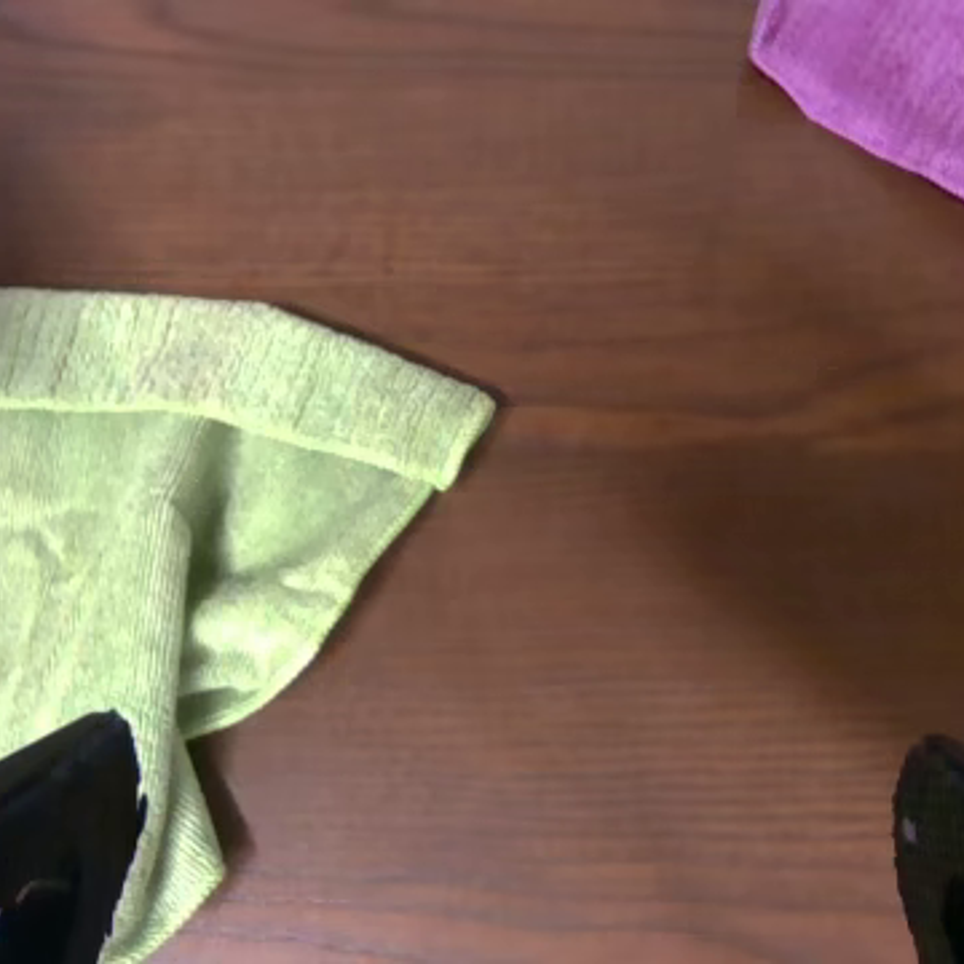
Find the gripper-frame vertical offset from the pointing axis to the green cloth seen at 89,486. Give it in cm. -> The up/down move of the end effector in its own frame that lines it up with the green cloth seen at 89,486 is 6.8 cm down.
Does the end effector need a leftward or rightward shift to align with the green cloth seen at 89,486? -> With the gripper as reference, the green cloth seen at 89,486 sits to the left.
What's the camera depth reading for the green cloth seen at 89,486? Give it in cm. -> The camera is separated from the green cloth seen at 89,486 by 32.9 cm.
